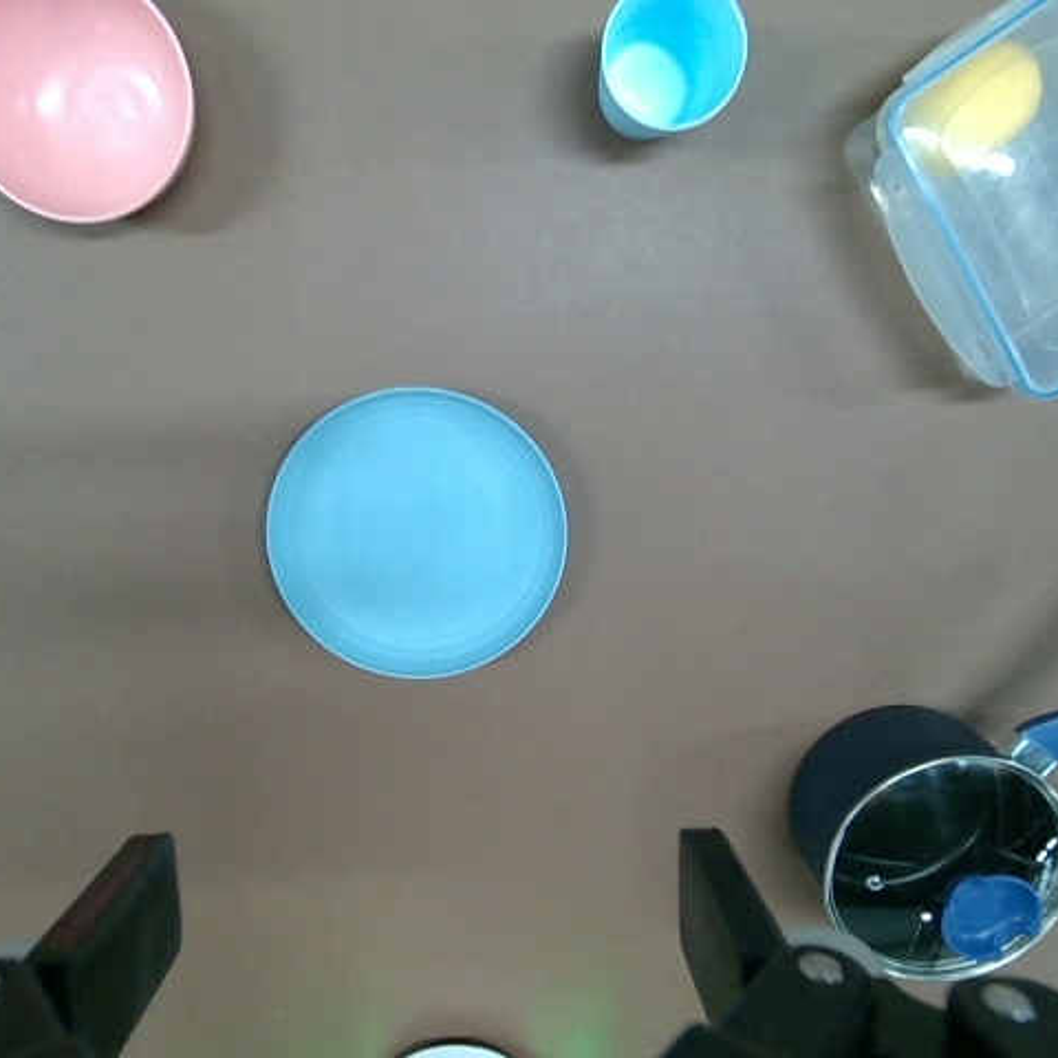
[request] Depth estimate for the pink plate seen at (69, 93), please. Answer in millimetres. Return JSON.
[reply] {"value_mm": 504}
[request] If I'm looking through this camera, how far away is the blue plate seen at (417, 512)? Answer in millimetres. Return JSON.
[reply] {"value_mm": 583}
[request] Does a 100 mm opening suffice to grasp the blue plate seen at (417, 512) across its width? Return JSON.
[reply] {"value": false}
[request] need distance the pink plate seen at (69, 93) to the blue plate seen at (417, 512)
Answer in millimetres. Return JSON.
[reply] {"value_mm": 330}
